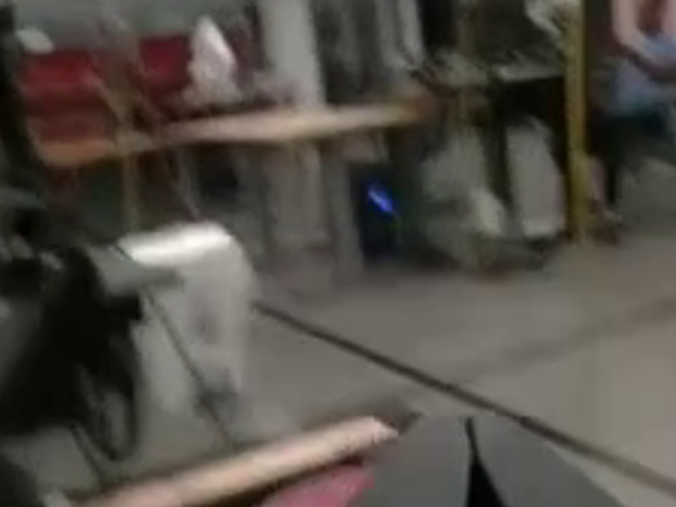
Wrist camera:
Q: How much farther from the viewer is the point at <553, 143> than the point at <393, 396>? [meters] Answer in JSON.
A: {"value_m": 1.91}
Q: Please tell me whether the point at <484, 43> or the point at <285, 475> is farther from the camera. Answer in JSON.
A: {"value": "point at <484, 43>"}
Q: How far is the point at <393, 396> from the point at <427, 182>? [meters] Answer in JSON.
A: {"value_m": 2.20}
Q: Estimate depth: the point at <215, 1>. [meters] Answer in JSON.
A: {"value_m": 4.96}
